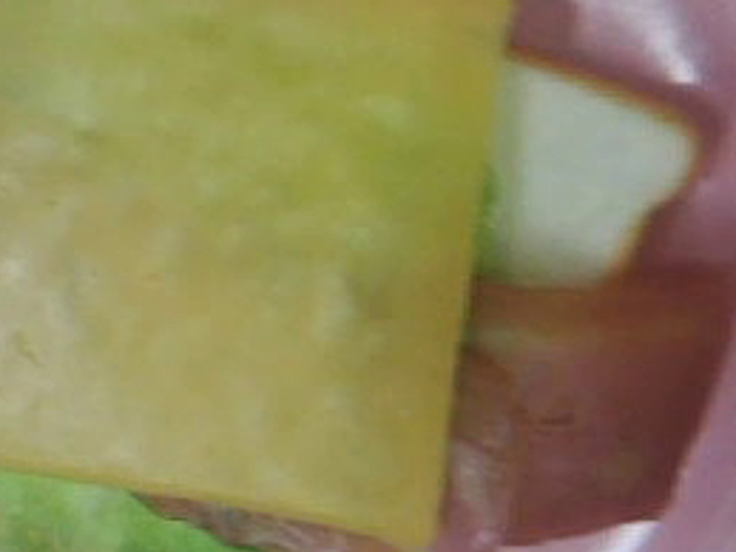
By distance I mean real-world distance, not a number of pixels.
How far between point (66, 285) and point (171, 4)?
0.04 metres

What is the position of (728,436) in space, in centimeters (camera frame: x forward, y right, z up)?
(21.6, 5.4, -2.4)

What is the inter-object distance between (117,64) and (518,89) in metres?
0.06

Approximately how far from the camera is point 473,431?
0.20 m

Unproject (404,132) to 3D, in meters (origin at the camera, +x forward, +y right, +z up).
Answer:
(0.195, 0.005, 0.020)

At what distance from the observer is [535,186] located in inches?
8.05

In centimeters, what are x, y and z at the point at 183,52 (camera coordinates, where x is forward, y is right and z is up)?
(20.1, -2.6, 3.2)

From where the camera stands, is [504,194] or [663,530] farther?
[663,530]

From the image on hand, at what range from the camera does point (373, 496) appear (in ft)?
0.67

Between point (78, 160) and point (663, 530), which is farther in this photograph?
point (663, 530)

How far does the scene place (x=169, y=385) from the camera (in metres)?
0.21

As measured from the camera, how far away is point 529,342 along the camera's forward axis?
7.88 inches

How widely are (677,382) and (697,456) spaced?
0.047ft

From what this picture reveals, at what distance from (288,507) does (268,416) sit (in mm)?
15

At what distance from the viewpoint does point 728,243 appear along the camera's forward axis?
215mm

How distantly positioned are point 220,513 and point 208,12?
0.242ft

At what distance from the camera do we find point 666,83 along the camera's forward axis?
0.21 metres

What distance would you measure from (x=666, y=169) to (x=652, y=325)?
23 mm

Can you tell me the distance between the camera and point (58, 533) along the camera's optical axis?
0.23 meters

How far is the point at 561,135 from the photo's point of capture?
203 mm
